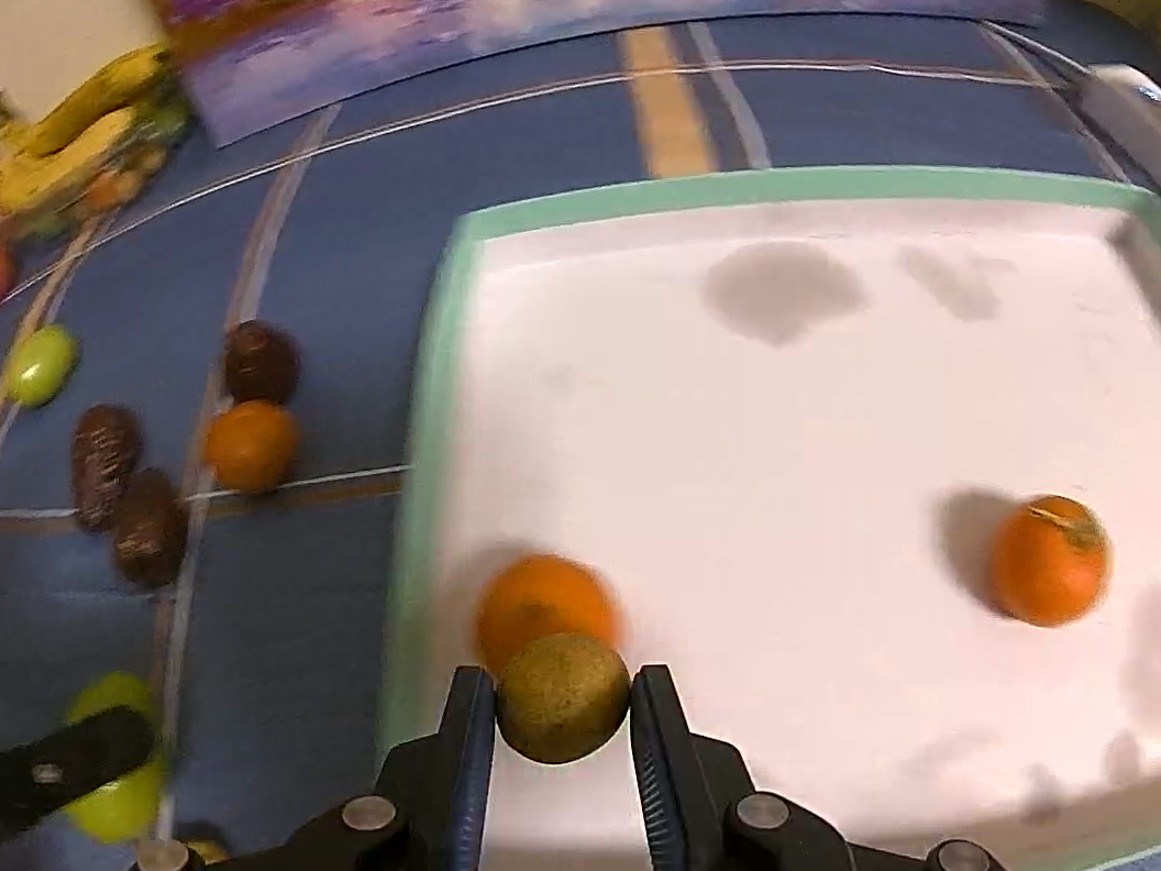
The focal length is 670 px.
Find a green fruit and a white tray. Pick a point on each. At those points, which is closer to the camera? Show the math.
Green fruit: at (566, 687), depth ~ 11.2 cm
White tray: at (774, 399), depth ~ 20.6 cm
Depths: 11.2 < 20.6
Answer: green fruit
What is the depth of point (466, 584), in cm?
20.2
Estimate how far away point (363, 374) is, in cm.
25.3
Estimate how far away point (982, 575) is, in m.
0.166
